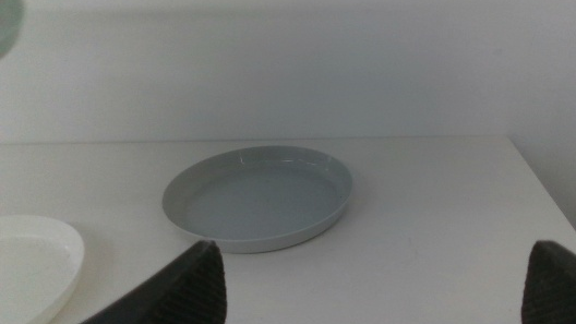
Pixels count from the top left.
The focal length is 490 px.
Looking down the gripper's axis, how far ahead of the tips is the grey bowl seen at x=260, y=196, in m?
0.361 m

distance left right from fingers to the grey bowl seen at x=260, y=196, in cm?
Left by 9.8 cm

